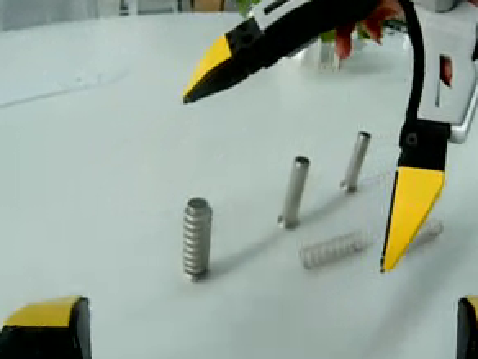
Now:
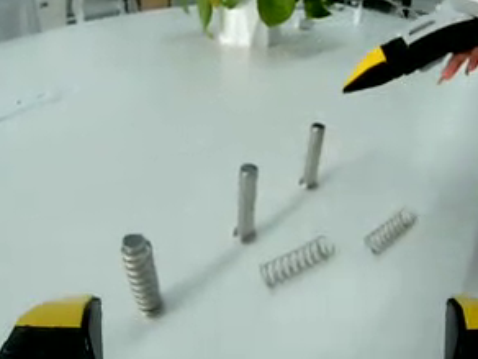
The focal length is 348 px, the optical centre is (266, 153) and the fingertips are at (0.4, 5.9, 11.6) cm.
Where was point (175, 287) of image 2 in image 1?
[221, 259]
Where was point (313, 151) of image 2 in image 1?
[357, 157]
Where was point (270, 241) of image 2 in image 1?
[311, 230]
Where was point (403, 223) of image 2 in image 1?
[431, 232]
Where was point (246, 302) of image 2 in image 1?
[283, 281]
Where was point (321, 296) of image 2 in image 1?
[352, 285]
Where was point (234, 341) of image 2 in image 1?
[270, 311]
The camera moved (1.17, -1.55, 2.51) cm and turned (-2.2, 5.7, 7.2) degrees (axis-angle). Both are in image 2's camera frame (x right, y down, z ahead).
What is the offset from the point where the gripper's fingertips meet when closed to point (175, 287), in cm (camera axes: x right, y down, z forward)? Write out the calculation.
Same point in image 1: (221, 259)
Lens distortion: too large to triangulate
Depth ~ 19.5 cm
Right of the camera ~ -5.5 cm
Down from the camera ~ 8.2 cm
From the fingertips = (right, down, depth) - fingertips = (-5.5, 8.2, 19.5) - (0.4, 5.9, 11.6) = (-5.9, 2.3, 7.9) cm
Would closing now pinch that exact spot? no
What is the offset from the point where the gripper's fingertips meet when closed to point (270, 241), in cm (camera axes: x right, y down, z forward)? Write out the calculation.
Same point in image 1: (311, 230)
Lens distortion: small
Without the rotation = (311, 230) rotated by (2.2, -5.7, -7.2) degrees = (284, 212)
Parallax in y = 212 - 241 = -29 px
Pixels from centre = 212 - 153 = 59 px
Depth = (focal length * move down - pixels from centre * move ahead) / parallax = (348 * (-1.55) - 59 * 2.51) / (-29) = (-539.4 - 148.09) / (-29) = -687.49 / (-29) = 23.7 cm
Right of the camera ~ 0.3 cm
Down from the camera ~ 6.2 cm
From the fingertips = (right, down, depth) - fingertips = (0.3, 6.2, 23.7) - (0.4, 5.9, 11.6) = (-0.1, 0.3, 12.1) cm
Would closing now pinch that exact spot? no
